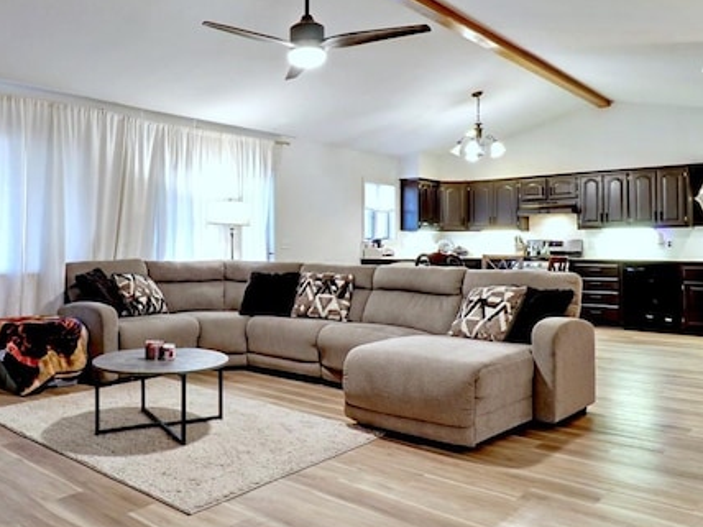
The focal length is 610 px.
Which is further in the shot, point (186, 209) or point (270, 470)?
point (186, 209)

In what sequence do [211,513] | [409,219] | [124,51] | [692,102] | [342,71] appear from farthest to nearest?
[409,219], [692,102], [342,71], [124,51], [211,513]

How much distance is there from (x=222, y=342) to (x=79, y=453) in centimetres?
219

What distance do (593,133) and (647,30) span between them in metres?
3.97

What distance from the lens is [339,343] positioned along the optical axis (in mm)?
4479

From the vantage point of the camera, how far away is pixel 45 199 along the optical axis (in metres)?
5.24

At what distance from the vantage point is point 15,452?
313 cm

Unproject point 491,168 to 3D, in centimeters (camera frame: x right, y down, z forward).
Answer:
(218, -148, 937)

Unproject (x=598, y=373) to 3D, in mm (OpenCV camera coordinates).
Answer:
(2080, 924, 5128)

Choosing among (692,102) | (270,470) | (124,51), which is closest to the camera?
(270,470)

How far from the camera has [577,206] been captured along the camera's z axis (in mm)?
8391

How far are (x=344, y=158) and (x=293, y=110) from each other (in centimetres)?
180

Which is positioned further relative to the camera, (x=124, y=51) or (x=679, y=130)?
(x=679, y=130)

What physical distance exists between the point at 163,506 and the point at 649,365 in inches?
178

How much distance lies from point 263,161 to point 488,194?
377 cm

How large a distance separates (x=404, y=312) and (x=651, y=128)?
518 centimetres

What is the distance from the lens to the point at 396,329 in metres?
4.49

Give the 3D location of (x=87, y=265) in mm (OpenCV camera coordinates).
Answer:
(-2310, 13, 5294)

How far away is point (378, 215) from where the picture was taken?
9191mm

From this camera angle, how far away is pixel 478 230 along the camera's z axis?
9447mm

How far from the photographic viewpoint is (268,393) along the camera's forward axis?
4383 millimetres

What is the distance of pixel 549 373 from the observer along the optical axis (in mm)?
3497

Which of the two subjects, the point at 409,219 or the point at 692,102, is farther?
the point at 409,219
